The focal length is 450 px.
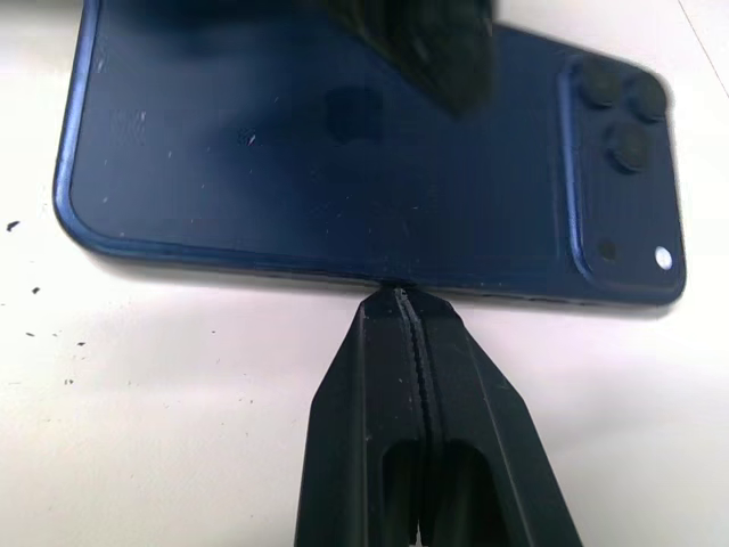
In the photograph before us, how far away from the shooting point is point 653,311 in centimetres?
13.4

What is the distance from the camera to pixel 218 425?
0.091 metres

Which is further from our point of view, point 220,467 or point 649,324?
point 649,324

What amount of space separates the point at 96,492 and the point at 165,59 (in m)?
0.086

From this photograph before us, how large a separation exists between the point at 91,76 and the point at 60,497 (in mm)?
80

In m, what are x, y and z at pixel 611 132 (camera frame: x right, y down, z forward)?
(0.072, -0.040, 0.128)

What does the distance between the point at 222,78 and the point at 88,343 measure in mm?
61

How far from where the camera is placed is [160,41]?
0.300 feet

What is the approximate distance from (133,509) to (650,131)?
0.546 ft

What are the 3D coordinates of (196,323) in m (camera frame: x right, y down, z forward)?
(-0.035, 0.011, 0.096)

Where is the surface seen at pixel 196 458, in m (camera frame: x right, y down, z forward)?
(-0.032, 0.037, 0.089)

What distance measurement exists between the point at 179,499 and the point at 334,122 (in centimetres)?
8.3

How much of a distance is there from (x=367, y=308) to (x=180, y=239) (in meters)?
0.038

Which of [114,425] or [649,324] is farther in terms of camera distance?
[649,324]

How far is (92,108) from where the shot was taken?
85 mm

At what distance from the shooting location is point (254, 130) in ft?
0.307

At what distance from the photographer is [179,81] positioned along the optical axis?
3.59 inches

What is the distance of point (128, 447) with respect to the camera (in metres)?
0.087

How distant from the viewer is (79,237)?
8.5cm

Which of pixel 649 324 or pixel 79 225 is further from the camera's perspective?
pixel 649 324

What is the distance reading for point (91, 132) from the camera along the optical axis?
0.277ft
